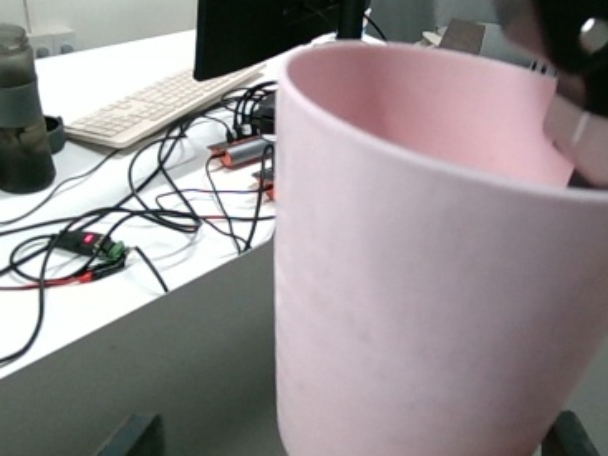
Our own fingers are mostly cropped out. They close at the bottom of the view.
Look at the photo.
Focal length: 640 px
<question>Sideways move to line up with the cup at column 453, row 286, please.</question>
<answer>Roughly 2.0 centimeters to the right.</answer>
